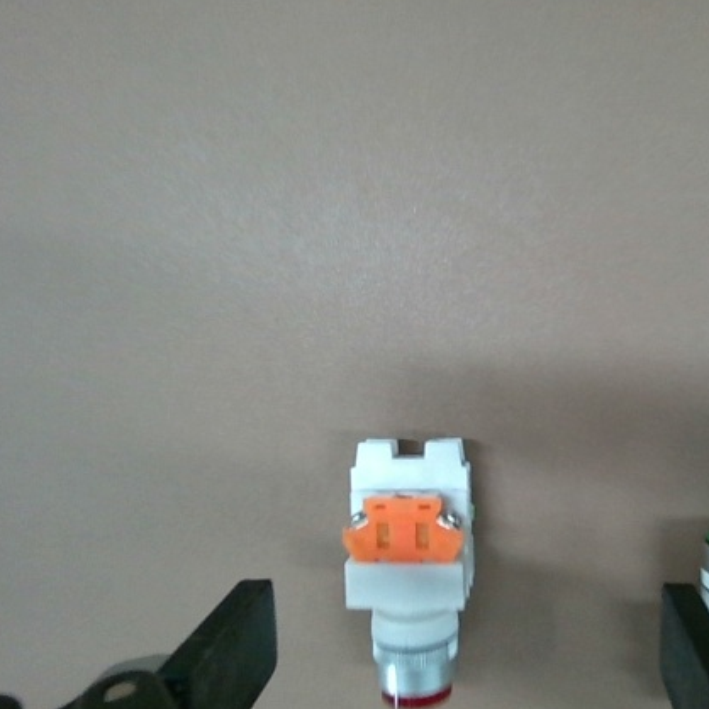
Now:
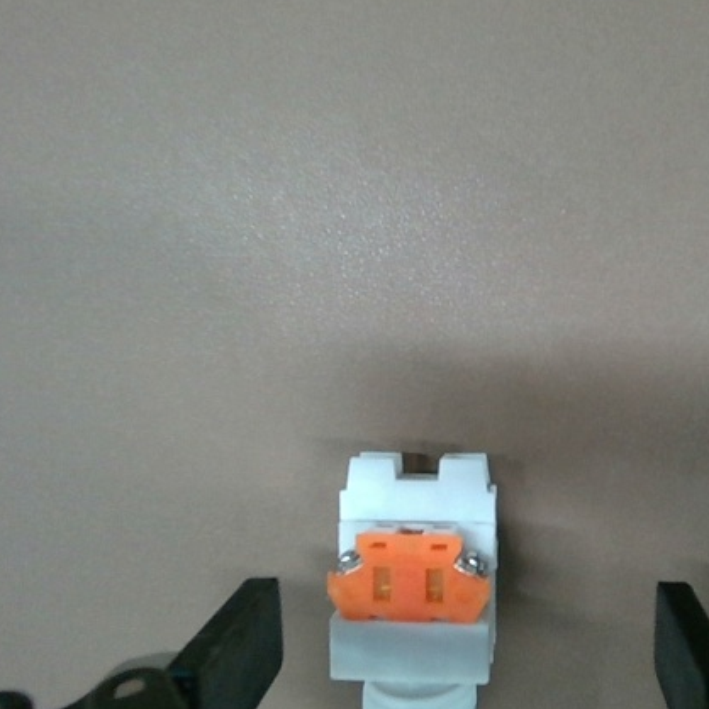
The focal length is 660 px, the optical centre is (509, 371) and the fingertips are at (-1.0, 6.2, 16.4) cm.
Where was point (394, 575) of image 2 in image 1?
[392, 529]
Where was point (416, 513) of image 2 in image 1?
[408, 483]
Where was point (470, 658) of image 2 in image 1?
[451, 591]
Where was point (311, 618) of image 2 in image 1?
[331, 568]
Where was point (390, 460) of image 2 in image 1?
[389, 445]
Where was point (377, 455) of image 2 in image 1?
[378, 441]
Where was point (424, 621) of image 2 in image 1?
[415, 563]
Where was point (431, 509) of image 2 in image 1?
[420, 480]
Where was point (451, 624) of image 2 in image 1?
[435, 564]
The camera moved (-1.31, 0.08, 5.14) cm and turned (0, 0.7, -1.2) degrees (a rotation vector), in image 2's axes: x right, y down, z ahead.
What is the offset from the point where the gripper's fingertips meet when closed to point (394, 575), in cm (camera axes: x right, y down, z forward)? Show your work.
Match in image 1: (392, 529)
Lens distortion: small
Corrected for the turn = (392, 529) rotated by (0, -0.7, 1.2) degrees = (380, 527)
Disparity in y = 527 - 575 = -48 px
Pixels from centre = 527 - 371 = 156 px
Depth = (focal length * move down - pixels from centre * move ahead) / disparity = (660 * 0.08 - 156 * 5.14) / (-48) = (52.8 - 801.84) / (-48) = -749.04 / (-48) = 15.6 cm
Right of the camera = (x - centre x) * depth / focal length = (394 - 509) * 15.6 / 660 = -2.7 cm
Down from the camera = (y - centre y) * depth / focal length = (575 - 371) * 15.6 / 660 = 4.8 cm
From the fingertips = (right, down, depth) - fingertips = (-2.7, 4.8, 15.6) - (-1.0, 6.2, 16.4) = (-1.7, -1.4, -0.8) cm
Would the fingertips close on that exact spot? maybe
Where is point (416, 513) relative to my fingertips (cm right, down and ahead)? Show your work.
Match in image 1: (408, 483)
Lens distortion: small
Corrected for the turn = (408, 483) rotated by (0, -0.7, 1.2) degrees = (397, 481)
Disparity in y = 481 - 513 = -32 px
Pixels from centre = 481 - 371 = 110 px
Depth = (focal length * move down - pixels from centre * move ahead) / disparity = (660 * 0.08 - 110 * 5.14) / (-32) = (52.8 - 565.4) / (-32) = -512.6 / (-32) = 16.0 cm
Right of the camera = (x - centre x) * depth / focal length = (416 - 509) * 16.0 / 660 = -2.3 cm
Down from the camera = (y - centre y) * depth / focal length = (513 - 371) * 16.0 / 660 = 3.4 cm
From the fingertips = (right, down, depth) - fingertips = (-2.3, 3.4, 16.0) - (-1.0, 6.2, 16.4) = (-1.3, -2.8, -0.4) cm
Would the fingertips close on that exact spot? no
